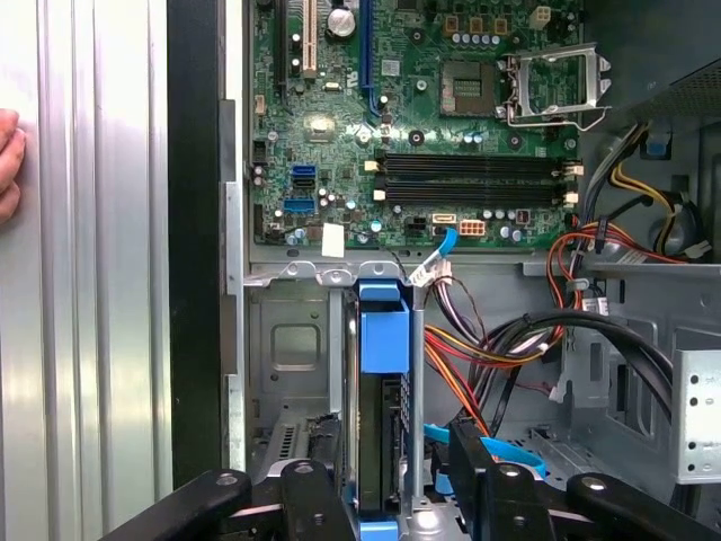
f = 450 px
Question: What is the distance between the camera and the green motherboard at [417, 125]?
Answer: 0.332 m

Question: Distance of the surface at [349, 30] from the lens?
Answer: 0.321 m

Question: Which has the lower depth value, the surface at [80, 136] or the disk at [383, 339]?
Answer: the disk at [383, 339]

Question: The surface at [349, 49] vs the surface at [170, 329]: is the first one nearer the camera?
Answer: no

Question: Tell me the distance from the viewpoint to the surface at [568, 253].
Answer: 0.344 m

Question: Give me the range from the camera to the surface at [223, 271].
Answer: 0.174 m

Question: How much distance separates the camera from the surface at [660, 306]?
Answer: 0.255 m

